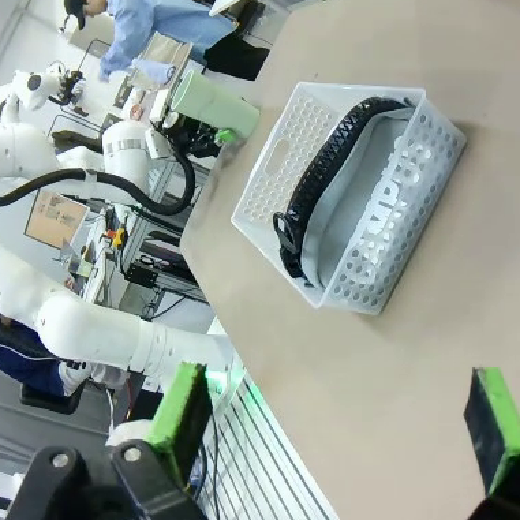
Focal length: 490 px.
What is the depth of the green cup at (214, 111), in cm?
91.9
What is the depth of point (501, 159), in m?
0.407
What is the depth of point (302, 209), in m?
0.448
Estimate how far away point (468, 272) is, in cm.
39.3
